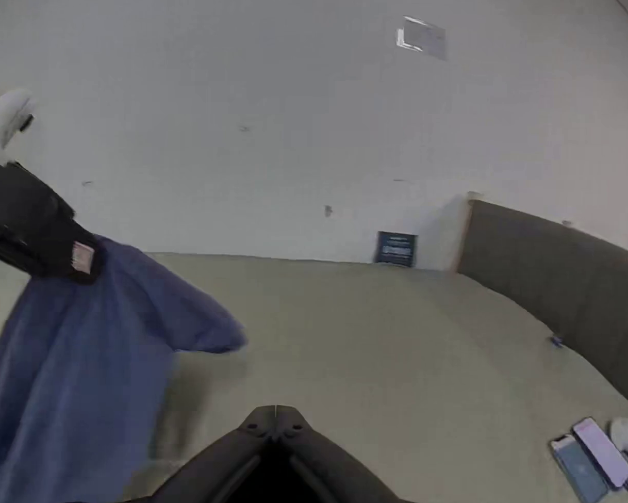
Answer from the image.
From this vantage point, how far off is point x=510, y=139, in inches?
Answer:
Estimated at 45.5 inches.
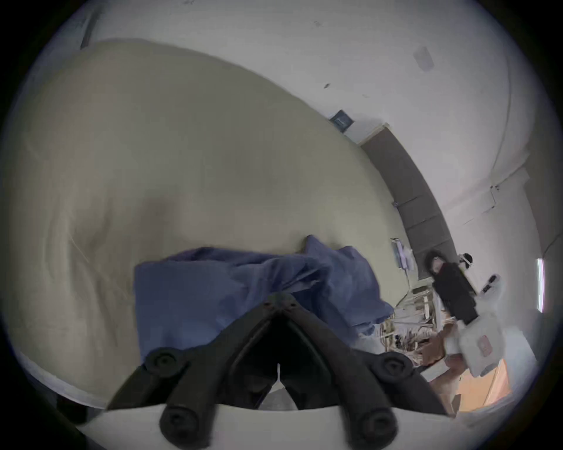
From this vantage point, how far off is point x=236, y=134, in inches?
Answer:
Estimated at 11.3 inches.
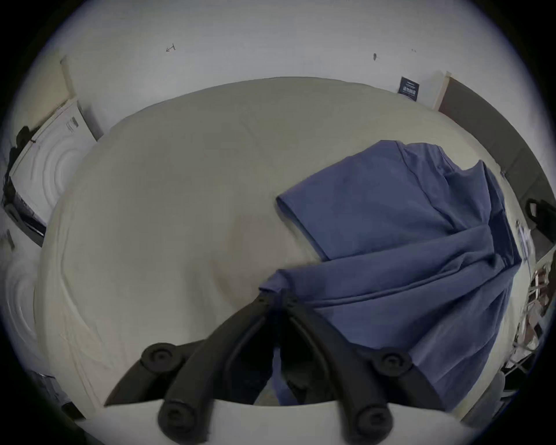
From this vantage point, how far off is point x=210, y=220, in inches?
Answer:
Estimated at 5.8 inches.
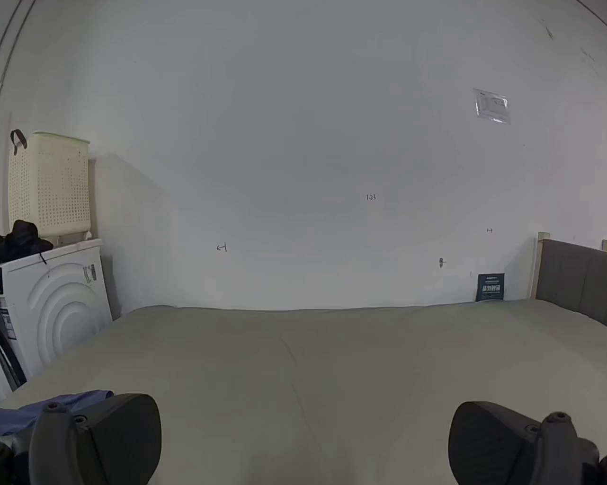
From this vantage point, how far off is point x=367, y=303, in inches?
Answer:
Estimated at 45.0 inches.
